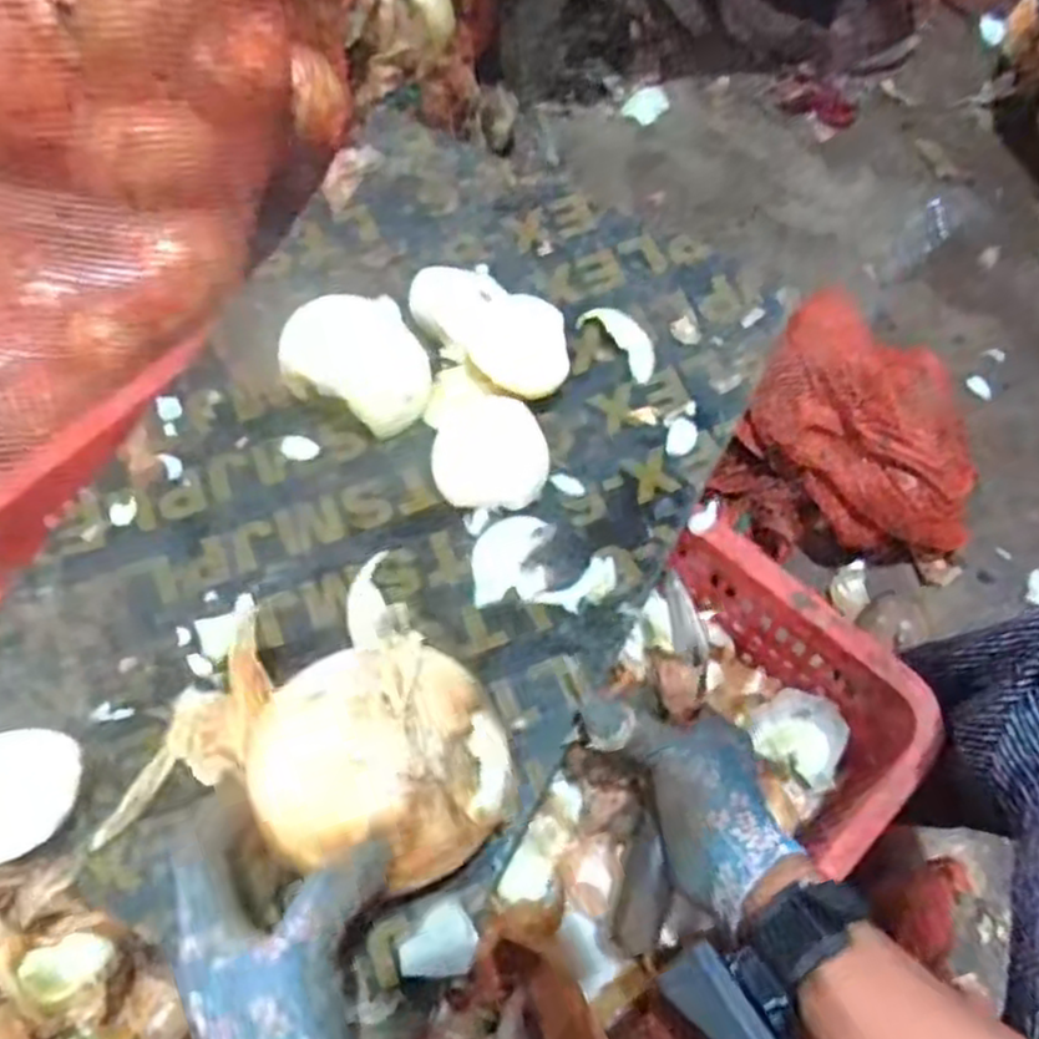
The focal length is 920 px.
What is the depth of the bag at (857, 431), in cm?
84.0
